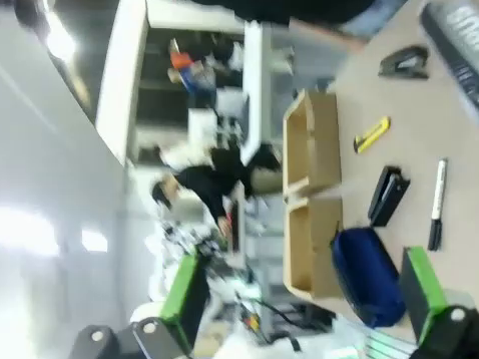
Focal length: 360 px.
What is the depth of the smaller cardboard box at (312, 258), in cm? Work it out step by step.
Real span ~ 23.2 cm
Edge pixels: (312, 199), (312, 298)
Span in pixels = 298 - 199 = 99 px
Distance from the camera = focal length * real span / span in pixels = 360 * 23.2 / 99 = 84.4 cm
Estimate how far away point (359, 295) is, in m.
0.595
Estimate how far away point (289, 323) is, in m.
2.629
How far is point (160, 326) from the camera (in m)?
0.095
